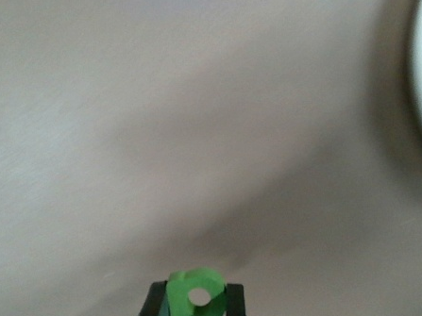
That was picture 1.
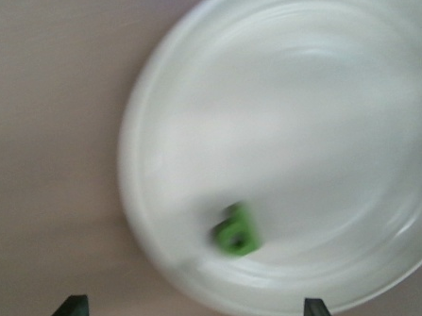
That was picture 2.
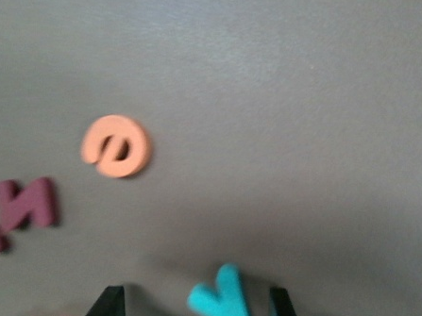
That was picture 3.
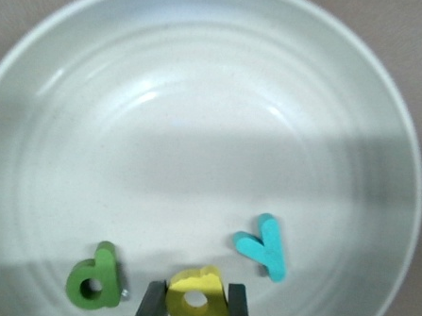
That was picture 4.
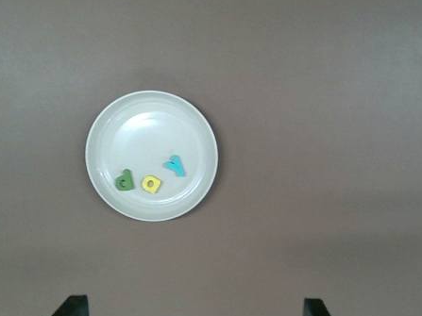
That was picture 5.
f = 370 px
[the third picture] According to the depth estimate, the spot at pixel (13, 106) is 164 mm from the camera.
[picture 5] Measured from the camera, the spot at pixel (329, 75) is 564 mm away.
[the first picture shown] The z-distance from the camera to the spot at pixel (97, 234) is 208 mm.
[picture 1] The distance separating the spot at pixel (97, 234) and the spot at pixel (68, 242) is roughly 17 mm.
